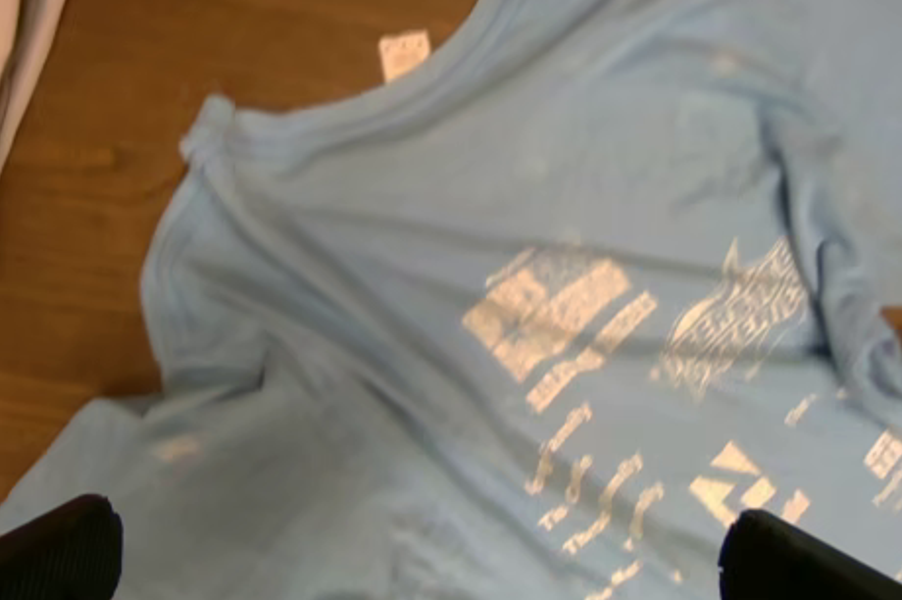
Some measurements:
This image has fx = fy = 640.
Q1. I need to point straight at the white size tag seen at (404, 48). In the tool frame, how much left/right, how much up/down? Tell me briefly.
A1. Move 12 millimetres to the left and 48 millimetres up.

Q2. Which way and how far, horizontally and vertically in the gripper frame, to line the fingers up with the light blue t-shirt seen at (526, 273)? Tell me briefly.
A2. It's 54 millimetres to the right and 63 millimetres down.

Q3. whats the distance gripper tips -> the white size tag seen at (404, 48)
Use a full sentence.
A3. Measured at the fingertips, my distance to the white size tag seen at (404, 48) is 296 millimetres.

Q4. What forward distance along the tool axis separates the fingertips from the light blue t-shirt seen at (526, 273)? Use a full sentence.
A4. The light blue t-shirt seen at (526, 273) lies ahead of the gripper tips, along the gripper axis, by 248 millimetres.

